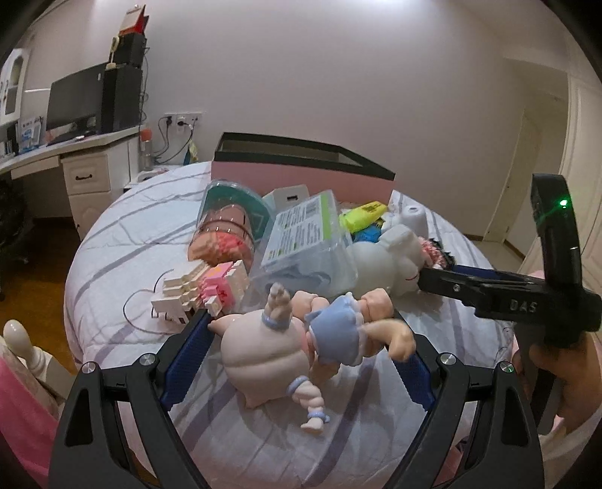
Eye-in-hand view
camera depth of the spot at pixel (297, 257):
12.1 centimetres
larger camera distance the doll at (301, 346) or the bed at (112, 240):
the bed
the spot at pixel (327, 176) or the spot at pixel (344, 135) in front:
the spot at pixel (327, 176)
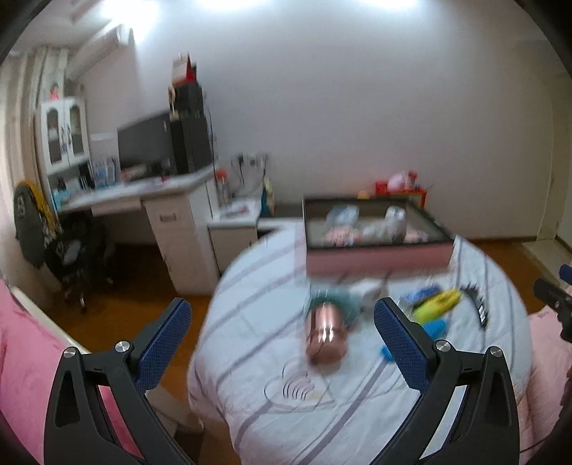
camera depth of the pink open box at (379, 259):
32.8 centimetres
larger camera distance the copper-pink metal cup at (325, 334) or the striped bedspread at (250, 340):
the striped bedspread
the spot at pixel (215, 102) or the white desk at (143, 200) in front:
the white desk at (143, 200)
